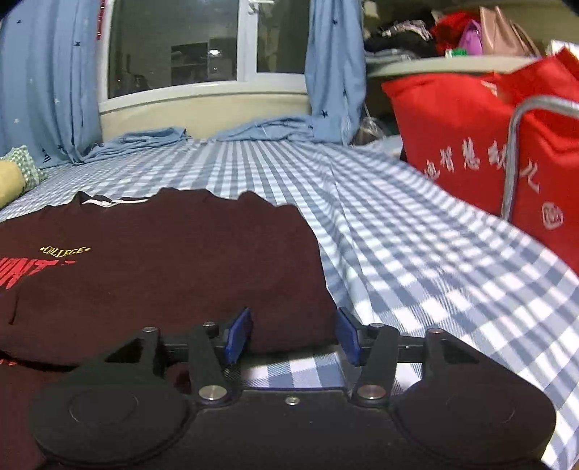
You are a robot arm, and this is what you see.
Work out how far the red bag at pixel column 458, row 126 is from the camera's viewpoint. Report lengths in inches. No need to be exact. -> approximately 15 in
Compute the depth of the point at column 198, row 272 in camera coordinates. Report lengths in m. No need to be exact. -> approximately 0.21 m
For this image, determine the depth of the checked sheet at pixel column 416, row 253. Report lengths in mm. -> approximately 285 mm
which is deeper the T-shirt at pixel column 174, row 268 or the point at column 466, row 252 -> the point at column 466, row 252
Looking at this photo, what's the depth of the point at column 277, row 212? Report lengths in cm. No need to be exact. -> approximately 32 cm
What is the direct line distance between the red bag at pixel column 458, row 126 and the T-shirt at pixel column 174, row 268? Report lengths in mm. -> approximately 476 mm
